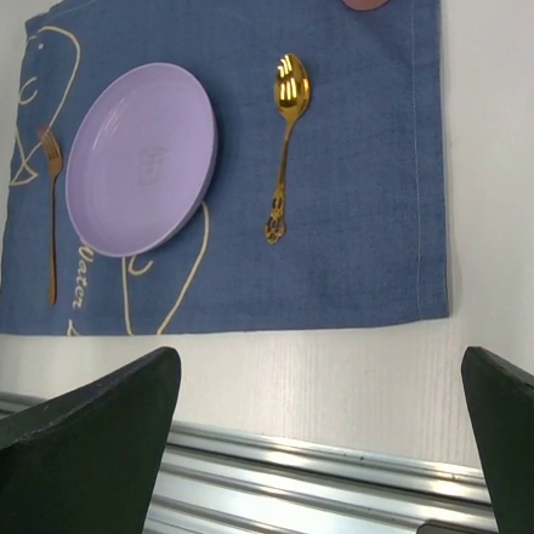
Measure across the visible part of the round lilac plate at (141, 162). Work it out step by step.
True size ~ 19.7 cm
Edges: (97, 251), (186, 72)
Size in pixels = sqrt((186 - 97)**2 + (251 - 72)**2) = 200 px
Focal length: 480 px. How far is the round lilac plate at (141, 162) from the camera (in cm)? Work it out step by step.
Depth = focal length * true size / size in pixels = 480 * 19.7 / 200 = 47.3 cm
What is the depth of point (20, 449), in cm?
7.3
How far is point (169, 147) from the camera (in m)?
0.479
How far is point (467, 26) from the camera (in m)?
0.366
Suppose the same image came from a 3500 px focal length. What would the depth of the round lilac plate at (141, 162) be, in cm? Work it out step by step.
Depth = focal length * true size / size in pixels = 3500 * 19.7 / 200 = 344.8 cm
